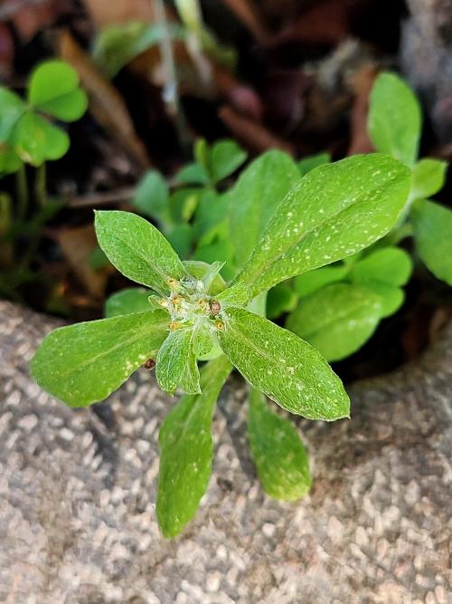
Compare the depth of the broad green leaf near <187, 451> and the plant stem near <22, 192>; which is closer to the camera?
The broad green leaf

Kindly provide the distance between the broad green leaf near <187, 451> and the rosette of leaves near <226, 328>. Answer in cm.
About 3.0 cm

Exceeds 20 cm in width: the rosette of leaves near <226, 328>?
No

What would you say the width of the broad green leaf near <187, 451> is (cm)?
About 1.1 cm

